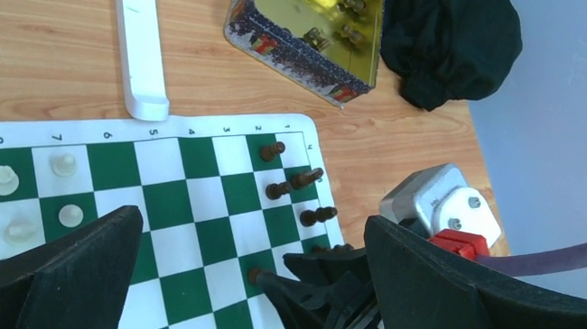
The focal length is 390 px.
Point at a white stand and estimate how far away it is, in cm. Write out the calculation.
Pixel: (146, 101)
Endpoints: (118, 37), (158, 34)
Size in the image = sqrt((158 - 118)**2 + (37 - 34)**2) = 40 px
Actual size ~ 3.2 cm
Distance = focal length * actual size / size in the image = 390 * 3.2 / 40 = 31.2 cm
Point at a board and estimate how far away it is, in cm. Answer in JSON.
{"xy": [178, 166], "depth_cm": 33.4}
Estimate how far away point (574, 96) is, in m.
0.570
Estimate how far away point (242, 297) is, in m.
0.338
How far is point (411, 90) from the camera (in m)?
0.530
